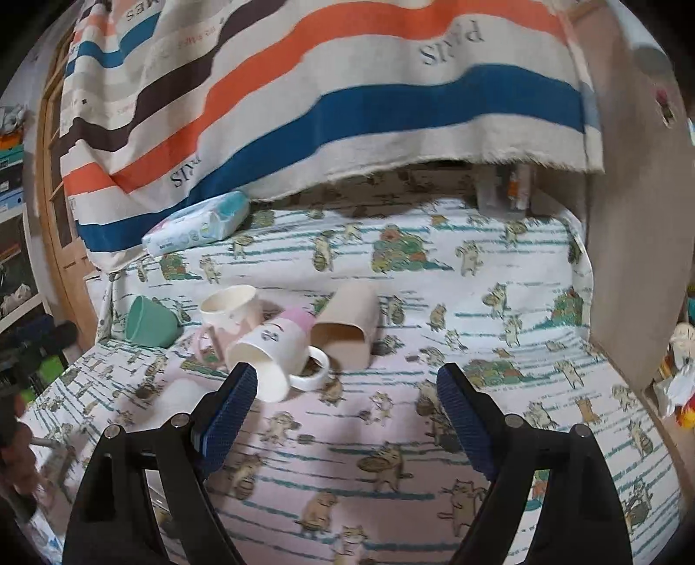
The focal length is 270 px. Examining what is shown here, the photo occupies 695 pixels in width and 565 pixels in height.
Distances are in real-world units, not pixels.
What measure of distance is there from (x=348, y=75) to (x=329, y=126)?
0.233 feet

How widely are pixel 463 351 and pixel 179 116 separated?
2.093 feet

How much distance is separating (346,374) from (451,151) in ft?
1.039

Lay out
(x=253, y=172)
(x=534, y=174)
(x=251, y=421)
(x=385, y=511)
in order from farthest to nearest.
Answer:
1. (x=253, y=172)
2. (x=534, y=174)
3. (x=251, y=421)
4. (x=385, y=511)

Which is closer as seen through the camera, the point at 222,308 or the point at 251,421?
the point at 251,421

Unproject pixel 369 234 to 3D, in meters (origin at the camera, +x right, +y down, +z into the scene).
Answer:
(0.028, -0.076, 0.339)

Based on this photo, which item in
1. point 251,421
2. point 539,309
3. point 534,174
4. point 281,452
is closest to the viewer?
point 281,452

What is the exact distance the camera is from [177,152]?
1.302ft

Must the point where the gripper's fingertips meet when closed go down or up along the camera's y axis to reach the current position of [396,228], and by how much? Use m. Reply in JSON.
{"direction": "up", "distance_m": 0.120}

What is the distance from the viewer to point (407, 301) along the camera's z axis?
370mm

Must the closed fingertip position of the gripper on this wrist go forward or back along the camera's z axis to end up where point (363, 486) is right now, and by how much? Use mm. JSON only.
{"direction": "forward", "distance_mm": 40}

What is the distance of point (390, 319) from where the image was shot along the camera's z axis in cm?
38.5

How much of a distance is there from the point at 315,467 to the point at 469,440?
0.168 metres

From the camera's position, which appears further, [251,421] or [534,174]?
[534,174]

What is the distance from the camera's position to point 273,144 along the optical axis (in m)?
0.345

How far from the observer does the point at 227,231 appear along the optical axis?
391mm

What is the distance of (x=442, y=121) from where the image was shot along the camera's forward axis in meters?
0.283

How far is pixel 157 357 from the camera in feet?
1.138

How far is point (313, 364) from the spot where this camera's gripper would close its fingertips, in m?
0.180

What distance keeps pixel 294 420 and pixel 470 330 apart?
0.273 m

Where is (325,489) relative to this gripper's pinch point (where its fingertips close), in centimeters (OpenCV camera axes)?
(-1.9, 11.9, 4.0)

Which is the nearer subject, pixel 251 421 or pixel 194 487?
pixel 194 487

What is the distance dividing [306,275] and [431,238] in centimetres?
17.8

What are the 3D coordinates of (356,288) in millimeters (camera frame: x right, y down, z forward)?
(12, -6, 357)

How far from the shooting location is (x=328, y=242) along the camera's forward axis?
0.350 meters

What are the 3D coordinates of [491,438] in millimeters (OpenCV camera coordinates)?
(43, 43, 62)

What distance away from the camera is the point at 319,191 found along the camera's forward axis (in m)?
0.480
